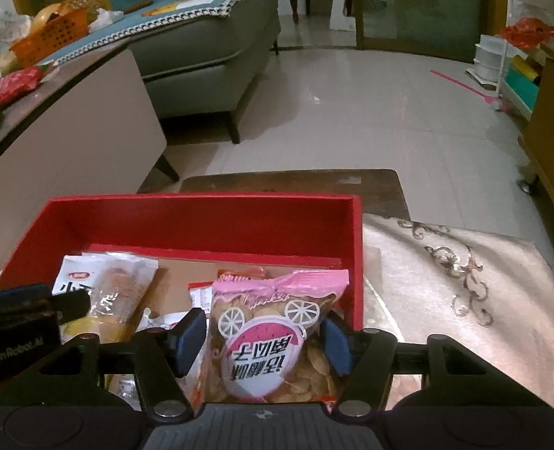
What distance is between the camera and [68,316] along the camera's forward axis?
0.13 m

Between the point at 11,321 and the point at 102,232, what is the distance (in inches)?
7.92

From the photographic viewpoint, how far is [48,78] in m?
0.45

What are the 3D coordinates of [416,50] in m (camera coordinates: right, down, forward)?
(0.751, -0.942, 1.355)

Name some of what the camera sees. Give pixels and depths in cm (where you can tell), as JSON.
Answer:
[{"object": "red box", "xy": [198, 204], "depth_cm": 22.4}, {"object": "embroidered cream cloth", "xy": [453, 296], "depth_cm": 21.3}, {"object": "dark wooden stool", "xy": [290, 181], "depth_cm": 36.9}, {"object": "clear bread-stick packet", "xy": [119, 296]}]

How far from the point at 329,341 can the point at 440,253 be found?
0.19m

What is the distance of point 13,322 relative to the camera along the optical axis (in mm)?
78

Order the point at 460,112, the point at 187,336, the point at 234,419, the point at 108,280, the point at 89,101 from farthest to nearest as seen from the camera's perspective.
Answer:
the point at 460,112, the point at 89,101, the point at 108,280, the point at 187,336, the point at 234,419

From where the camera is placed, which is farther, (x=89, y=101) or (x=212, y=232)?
(x=89, y=101)

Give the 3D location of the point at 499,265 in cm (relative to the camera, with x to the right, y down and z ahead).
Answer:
(20.1, 3.3, 22.7)

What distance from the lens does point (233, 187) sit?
0.37m

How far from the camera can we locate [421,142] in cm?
81.0

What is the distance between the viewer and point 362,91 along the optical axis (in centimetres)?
105.8

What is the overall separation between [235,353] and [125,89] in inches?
23.83

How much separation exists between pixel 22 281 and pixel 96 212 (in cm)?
9.8

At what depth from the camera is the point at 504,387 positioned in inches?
2.04

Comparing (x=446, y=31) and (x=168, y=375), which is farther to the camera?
(x=446, y=31)

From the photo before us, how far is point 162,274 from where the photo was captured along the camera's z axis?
10.01 inches
